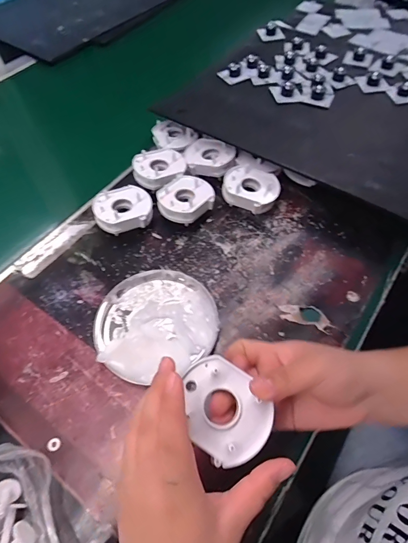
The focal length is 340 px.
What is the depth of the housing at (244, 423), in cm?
24.3
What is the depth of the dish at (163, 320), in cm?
36.5
